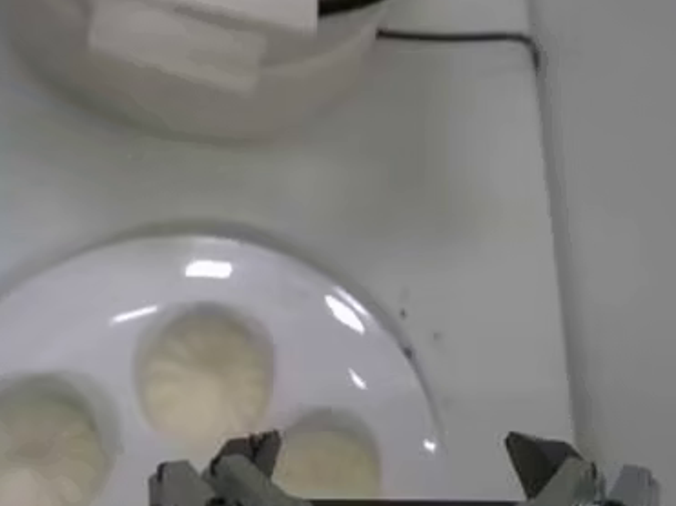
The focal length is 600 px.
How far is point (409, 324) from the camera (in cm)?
43.7
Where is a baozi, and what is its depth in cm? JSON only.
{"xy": [206, 370], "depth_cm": 37.6}
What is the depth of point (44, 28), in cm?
36.2
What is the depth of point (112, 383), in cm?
35.5
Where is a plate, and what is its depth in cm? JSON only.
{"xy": [379, 359], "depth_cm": 41.5}
